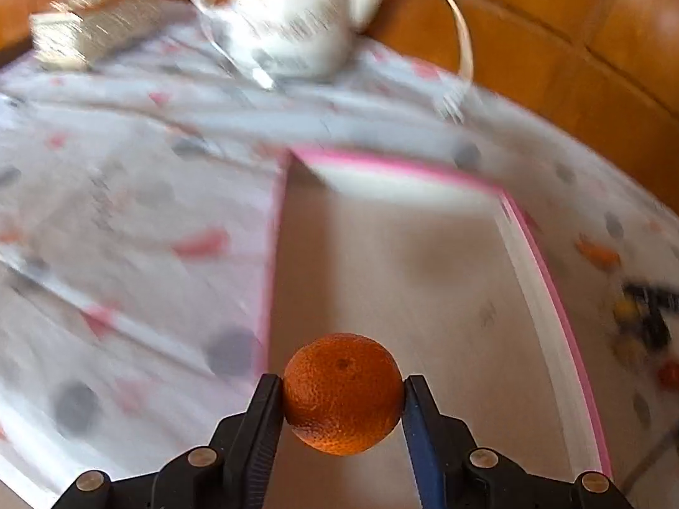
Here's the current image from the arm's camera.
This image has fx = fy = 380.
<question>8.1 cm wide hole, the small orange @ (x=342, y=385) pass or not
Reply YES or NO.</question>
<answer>YES</answer>
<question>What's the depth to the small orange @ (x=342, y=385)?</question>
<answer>10.1 cm</answer>
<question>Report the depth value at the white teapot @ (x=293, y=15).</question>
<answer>32.3 cm</answer>
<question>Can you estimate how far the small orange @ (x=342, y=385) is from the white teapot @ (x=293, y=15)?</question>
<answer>38.1 cm</answer>
